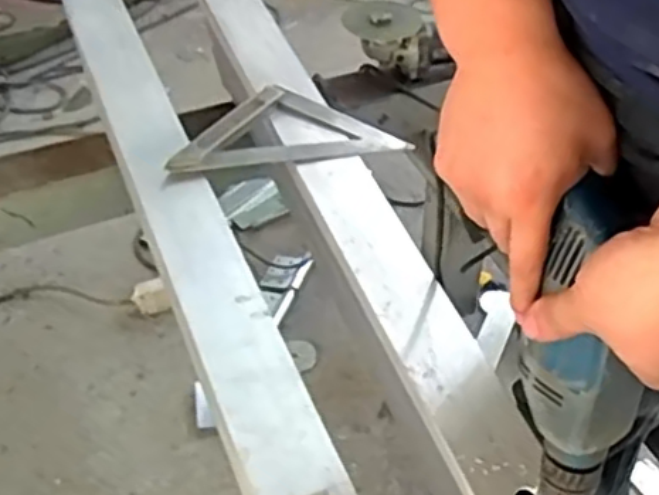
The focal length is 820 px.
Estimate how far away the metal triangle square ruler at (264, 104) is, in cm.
89.9
